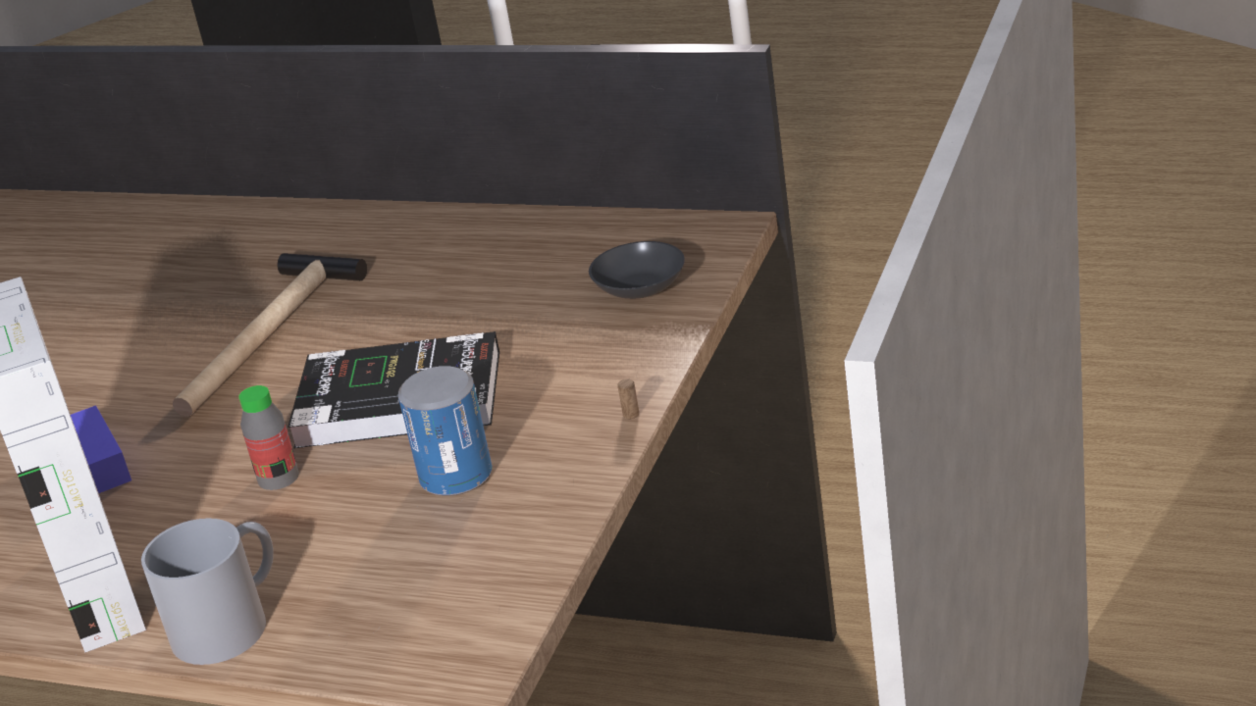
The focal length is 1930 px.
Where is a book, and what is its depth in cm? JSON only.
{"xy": [373, 381], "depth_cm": 204.8}
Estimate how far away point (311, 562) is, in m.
1.835
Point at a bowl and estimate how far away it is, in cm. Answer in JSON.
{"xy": [637, 269], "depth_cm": 221.9}
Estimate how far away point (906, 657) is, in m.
1.430
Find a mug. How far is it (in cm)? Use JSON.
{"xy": [212, 597], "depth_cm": 169.2}
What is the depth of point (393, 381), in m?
2.042
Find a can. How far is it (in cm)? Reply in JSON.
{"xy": [445, 430], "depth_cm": 185.1}
